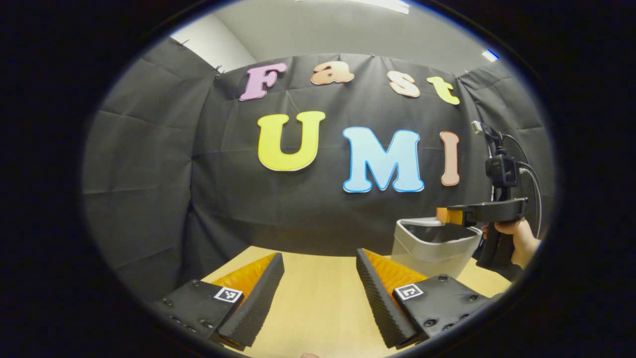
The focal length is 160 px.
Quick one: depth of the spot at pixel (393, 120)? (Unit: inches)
27 in
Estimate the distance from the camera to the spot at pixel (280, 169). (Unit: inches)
30 in
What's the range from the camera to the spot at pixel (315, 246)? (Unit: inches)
29 in
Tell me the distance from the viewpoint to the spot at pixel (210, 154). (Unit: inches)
32 in
